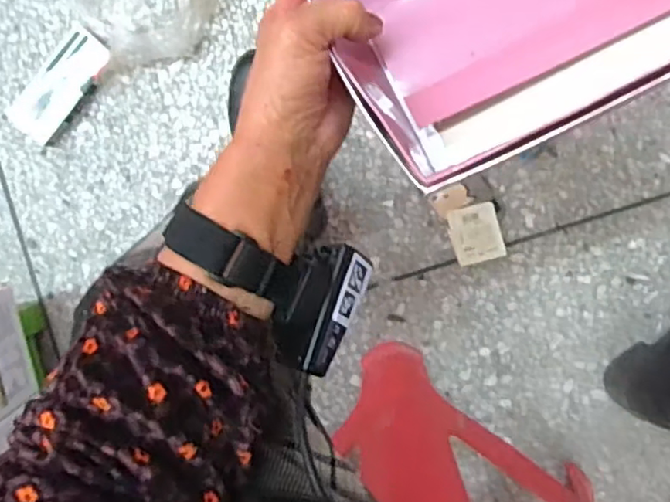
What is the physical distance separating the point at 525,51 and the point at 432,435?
0.461 m

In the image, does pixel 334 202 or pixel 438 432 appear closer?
pixel 438 432

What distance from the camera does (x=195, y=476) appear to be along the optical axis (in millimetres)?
307

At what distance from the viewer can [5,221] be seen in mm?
864

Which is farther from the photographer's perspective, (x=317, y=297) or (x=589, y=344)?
(x=589, y=344)

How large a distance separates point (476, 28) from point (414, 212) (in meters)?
0.493

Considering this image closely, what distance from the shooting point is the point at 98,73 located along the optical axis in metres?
0.803

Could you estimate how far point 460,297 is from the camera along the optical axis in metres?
0.847

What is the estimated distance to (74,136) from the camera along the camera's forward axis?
2.710 ft

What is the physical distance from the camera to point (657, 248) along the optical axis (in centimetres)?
82.7

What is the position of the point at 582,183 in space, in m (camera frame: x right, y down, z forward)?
(0.320, -0.093, 0.815)

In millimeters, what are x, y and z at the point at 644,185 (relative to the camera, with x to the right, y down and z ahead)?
(396, -89, 811)

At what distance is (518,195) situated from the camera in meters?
0.824

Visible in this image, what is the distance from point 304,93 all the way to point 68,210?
2.154ft

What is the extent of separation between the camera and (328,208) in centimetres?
82.7

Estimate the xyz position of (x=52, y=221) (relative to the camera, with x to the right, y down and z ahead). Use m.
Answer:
(-0.396, -0.045, 0.858)

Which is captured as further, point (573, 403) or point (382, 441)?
point (573, 403)

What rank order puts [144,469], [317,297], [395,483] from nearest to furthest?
[144,469] → [317,297] → [395,483]

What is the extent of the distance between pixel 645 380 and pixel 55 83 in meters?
0.830

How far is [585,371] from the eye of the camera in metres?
0.861

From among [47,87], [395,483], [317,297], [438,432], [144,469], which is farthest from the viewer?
[47,87]

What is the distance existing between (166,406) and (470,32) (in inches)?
9.91

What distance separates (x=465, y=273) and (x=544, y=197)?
144mm
